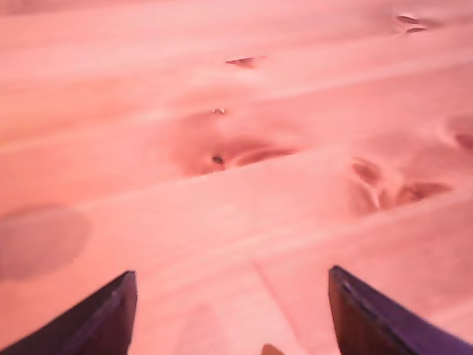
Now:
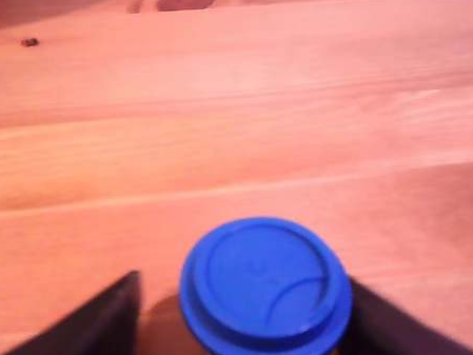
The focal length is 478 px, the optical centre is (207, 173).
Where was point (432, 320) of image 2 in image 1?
[106, 223]
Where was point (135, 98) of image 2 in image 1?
out of view
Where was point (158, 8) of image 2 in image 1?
out of view
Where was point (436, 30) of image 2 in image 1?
[168, 28]
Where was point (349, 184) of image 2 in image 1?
[67, 143]
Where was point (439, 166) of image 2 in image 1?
[142, 123]
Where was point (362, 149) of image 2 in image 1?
[85, 117]
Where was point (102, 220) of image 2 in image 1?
out of view
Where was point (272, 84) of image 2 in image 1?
[20, 76]
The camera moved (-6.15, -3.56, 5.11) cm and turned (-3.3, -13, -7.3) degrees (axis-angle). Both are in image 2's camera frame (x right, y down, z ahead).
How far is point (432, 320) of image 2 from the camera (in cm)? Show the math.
Match in image 1: (106, 223)
Lens distortion: small
Without the rotation = (106, 223) rotated by (3.3, 13, 7.3) degrees = (212, 188)
Shift in x = 212 - 432 = -220 px
Pixels from centre = 212 - 207 = 5 px
Depth = (focal length · move right - pixels from centre · move ahead) / shift = (478 · (-6.15) - 5 · 5.11) / (-220) = (-2939.7 - 25.55) / (-220) = -2965.25 / (-220) = 13.5 cm
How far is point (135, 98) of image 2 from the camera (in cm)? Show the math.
Match in image 1: out of view, so can't triangulate
Depth ≈ 21.2 cm
